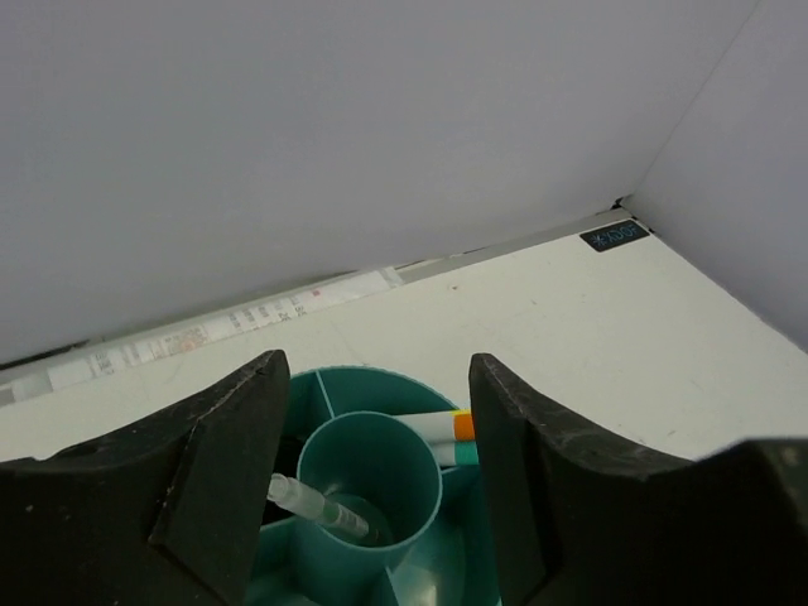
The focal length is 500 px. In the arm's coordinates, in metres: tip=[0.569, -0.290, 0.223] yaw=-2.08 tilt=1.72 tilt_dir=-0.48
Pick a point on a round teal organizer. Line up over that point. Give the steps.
Round teal organizer: at (438, 558)
Where the gripper would land: (315, 592)
Offset right in the image: about 0.067 m
Offset up in the image: about 0.014 m
Image right, in the arm's axes = (cos(yaw), sin(yaw)) = (cos(-2.08), sin(-2.08)) = (-0.487, -0.873)
Image up, in the arm's axes = (-sin(yaw), cos(yaw)) = (0.873, -0.487)
Move = offset right * image right + offset up * image up = 0.067 * (-0.487, -0.873) + 0.014 * (0.873, -0.487) = (-0.020, -0.065) m
Goal = tip + move = (0.569, -0.290) + (-0.020, -0.065) = (0.549, -0.355) m
Length of the move = sqrt((-0.020)^2 + (-0.065)^2) = 0.068 m
Lined up before moving (within 0.02 m)? 0.068 >= 0.02, so no
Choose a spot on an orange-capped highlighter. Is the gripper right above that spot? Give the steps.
Orange-capped highlighter: at (447, 426)
Where the gripper would land: (315, 592)
Offset right in the image: about 0.050 m
Offset up in the image: about 0.044 m
Image right, in the arm's axes = (cos(yaw), sin(yaw)) = (cos(-2.08), sin(-2.08)) = (-0.487, -0.873)
Image up, in the arm's axes = (-sin(yaw), cos(yaw)) = (0.873, -0.487)
Move = offset right * image right + offset up * image up = 0.050 * (-0.487, -0.873) + 0.044 * (0.873, -0.487) = (0.014, -0.065) m
Goal = tip + move = (0.569, -0.290) + (0.014, -0.065) = (0.583, -0.355) m
Length of the move = sqrt(0.014^2 + (-0.065)^2) = 0.066 m
Lined up (within 0.02 m)? 0.066 >= 0.02, so no
